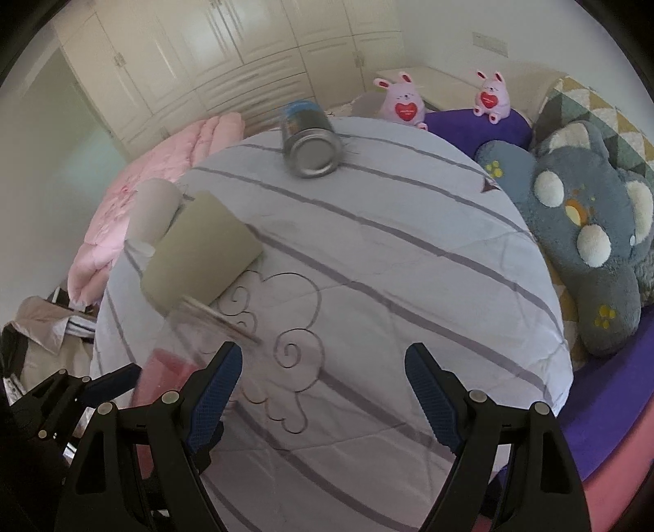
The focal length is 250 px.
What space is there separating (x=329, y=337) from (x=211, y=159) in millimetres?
379

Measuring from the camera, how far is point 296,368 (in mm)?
166

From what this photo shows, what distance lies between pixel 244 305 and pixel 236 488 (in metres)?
0.148

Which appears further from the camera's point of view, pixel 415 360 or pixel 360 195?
pixel 360 195

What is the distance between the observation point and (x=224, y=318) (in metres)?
0.195

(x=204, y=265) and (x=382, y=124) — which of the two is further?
(x=382, y=124)

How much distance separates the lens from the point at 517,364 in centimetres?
12.3

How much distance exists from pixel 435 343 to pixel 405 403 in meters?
0.043

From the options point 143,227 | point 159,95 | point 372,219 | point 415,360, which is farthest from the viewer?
point 159,95

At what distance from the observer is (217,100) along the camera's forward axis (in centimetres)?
136.6

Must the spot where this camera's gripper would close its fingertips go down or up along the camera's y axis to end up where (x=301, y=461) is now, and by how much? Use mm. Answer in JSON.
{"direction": "down", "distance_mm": 79}

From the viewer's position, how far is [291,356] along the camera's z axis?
0.561 ft

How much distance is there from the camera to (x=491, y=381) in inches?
4.88

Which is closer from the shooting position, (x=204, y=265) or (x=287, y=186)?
(x=204, y=265)

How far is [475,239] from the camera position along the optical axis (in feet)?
0.584

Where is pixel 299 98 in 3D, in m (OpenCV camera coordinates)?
(-0.168, -1.337, 1.502)

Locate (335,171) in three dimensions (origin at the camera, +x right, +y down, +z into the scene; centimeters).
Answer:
(1.6, -12.2, 26.4)

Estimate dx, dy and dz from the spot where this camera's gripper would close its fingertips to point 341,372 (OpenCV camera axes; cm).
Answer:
(1.2, 2.3, 2.7)

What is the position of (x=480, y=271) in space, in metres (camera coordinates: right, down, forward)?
(0.120, -0.007, 0.163)

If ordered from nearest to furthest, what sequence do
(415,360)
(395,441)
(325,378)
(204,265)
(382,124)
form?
(415,360)
(395,441)
(325,378)
(204,265)
(382,124)

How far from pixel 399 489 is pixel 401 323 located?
111mm

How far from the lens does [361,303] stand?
0.584 feet

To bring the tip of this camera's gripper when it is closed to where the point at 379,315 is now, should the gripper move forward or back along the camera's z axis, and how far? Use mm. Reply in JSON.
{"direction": "forward", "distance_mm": 40}

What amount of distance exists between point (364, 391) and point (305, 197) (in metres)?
0.194

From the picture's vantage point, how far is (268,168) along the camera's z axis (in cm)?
30.4

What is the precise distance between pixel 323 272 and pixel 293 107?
0.228 metres

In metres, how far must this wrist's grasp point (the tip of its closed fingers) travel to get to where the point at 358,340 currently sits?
0.043
